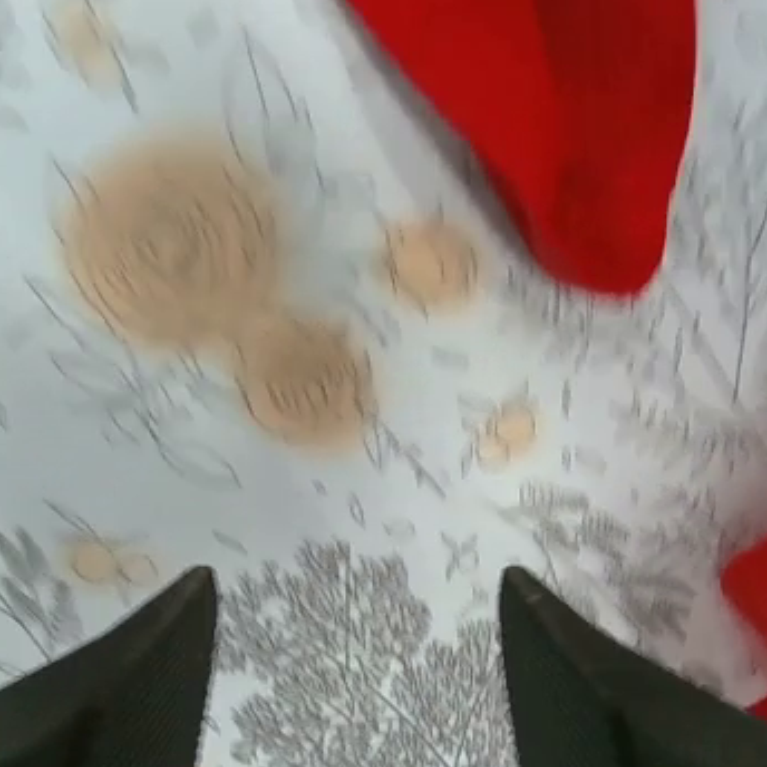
Distance from the claw tips to the floral table cover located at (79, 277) is estimated at 9 centimeters.
Compared with the fingertips, the red cloth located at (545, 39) sits off to the side by 4 centimeters to the right.
